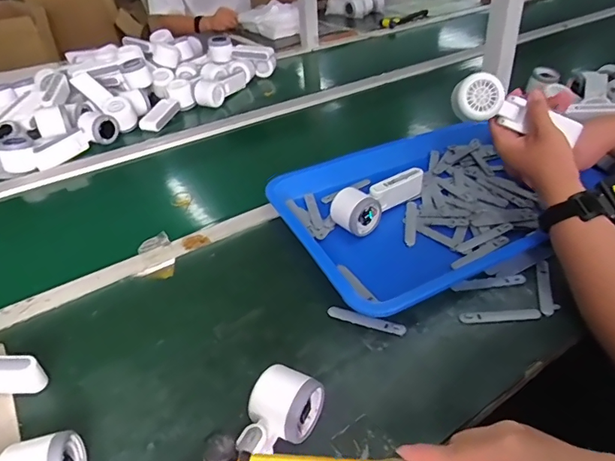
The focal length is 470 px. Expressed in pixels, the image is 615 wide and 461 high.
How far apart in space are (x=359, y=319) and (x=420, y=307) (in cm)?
7.7

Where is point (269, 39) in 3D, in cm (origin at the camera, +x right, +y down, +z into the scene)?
(-12.4, -63.9, 156.9)

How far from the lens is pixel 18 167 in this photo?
88.5 cm

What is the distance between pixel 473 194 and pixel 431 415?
389 millimetres

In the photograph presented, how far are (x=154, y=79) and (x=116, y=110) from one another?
167 mm

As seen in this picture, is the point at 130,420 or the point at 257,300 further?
the point at 257,300

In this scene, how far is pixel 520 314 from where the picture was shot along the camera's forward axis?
0.545m

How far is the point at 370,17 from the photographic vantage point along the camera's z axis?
5.780 ft

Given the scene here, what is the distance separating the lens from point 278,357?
52.7 cm

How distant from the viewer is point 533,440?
317 millimetres

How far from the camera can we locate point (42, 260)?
933 millimetres

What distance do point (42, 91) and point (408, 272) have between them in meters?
0.855

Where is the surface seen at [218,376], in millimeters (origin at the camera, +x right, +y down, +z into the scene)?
(-95, 157, 509)

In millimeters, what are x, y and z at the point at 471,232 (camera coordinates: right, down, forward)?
(238, 3, 664)

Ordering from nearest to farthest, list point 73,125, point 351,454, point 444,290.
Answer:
point 351,454 < point 444,290 < point 73,125

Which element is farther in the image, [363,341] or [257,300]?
[257,300]

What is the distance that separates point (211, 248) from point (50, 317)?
212 mm

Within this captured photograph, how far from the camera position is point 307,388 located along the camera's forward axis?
0.441 meters

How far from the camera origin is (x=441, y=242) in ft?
2.157

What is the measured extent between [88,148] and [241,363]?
0.644m

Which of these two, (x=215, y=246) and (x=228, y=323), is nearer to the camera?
(x=228, y=323)

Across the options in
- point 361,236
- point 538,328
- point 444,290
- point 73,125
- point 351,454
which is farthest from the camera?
point 73,125

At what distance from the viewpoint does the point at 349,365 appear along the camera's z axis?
1.684ft
